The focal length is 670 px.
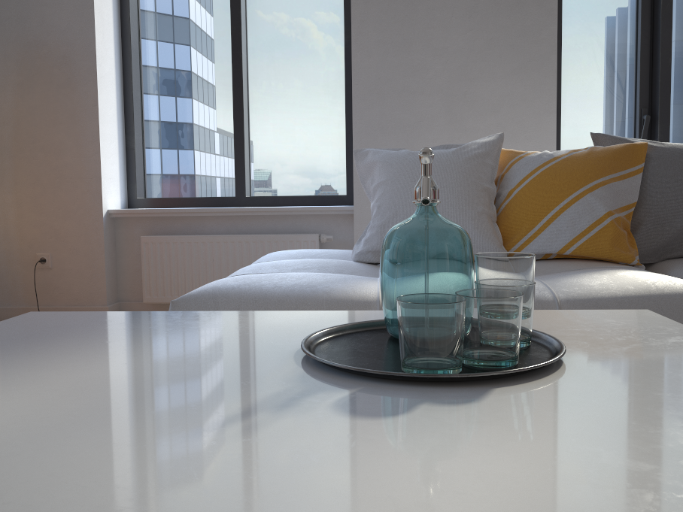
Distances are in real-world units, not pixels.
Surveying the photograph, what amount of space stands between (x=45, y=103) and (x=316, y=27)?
1.51 m

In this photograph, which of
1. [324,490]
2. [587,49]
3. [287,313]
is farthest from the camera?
[587,49]

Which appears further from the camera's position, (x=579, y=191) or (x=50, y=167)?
(x=50, y=167)

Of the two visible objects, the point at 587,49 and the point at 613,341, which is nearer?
the point at 613,341

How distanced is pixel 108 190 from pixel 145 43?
3.05ft

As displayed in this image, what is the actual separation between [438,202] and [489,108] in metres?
2.53

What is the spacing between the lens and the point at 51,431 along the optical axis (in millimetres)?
576

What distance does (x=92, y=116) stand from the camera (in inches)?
134

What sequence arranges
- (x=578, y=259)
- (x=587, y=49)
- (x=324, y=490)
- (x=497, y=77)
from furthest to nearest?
(x=587, y=49) > (x=497, y=77) > (x=578, y=259) > (x=324, y=490)

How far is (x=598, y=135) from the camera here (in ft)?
7.76

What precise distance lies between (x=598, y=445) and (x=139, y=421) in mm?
390

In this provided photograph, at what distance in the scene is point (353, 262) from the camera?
85.0 inches

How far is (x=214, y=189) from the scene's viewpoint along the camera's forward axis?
12.7 feet

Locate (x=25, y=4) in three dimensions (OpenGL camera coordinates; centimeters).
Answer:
(-161, 128, -338)

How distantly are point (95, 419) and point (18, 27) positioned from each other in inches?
134

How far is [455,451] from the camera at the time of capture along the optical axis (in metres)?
0.52

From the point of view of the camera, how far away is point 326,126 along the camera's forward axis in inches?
150

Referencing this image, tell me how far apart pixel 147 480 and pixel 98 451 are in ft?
0.25

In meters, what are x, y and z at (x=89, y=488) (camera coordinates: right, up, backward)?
(-0.17, -0.16, -0.46)

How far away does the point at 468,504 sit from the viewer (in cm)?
43

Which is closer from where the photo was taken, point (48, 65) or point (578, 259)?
point (578, 259)

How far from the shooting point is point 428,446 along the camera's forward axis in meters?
0.53

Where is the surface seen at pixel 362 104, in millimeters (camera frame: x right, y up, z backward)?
(103, 754, -3318)
